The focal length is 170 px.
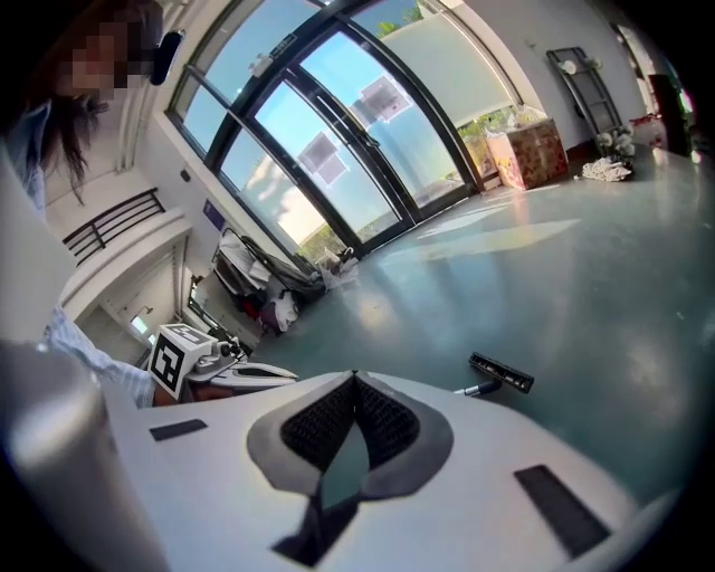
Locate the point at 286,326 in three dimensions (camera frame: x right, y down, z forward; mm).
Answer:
(-933, 498, 2152)

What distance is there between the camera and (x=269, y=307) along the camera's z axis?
2.177 metres

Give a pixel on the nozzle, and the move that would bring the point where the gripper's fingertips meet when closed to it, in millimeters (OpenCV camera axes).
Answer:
(502, 374), offset (452, 208, 287)

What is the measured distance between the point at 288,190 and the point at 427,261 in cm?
189.4

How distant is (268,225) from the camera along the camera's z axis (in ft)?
7.550

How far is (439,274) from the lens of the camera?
1.009 m

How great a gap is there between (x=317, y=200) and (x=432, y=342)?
1935mm

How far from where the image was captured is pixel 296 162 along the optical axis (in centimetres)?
166.1

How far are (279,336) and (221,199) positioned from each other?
2091 mm

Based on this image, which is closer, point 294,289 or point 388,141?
point 388,141

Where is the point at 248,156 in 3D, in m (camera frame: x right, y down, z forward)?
(-1.429, -1.756, 1.687)

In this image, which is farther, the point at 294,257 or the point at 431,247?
the point at 294,257

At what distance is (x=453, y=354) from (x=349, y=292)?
122.3 centimetres

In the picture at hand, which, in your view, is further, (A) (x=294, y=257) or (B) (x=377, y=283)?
(A) (x=294, y=257)

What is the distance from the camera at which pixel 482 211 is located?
1177mm

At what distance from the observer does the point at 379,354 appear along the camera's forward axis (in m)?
0.862

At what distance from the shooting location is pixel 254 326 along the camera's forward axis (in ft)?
9.279

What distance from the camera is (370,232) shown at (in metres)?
2.059
